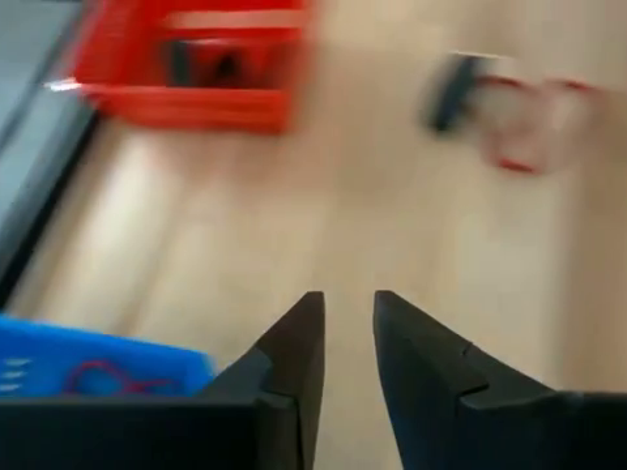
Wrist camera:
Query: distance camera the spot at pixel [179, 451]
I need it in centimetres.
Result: It's roughly 3.6 centimetres from the lens.
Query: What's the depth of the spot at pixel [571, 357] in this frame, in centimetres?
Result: Looks like 20.5 centimetres.
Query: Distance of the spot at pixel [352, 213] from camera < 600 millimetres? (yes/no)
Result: Yes
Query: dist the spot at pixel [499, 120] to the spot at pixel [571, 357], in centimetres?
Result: Roughly 14.2 centimetres.
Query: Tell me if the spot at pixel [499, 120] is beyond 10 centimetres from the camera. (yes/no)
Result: Yes
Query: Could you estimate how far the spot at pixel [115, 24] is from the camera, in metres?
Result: Somewhere near 0.299 metres.
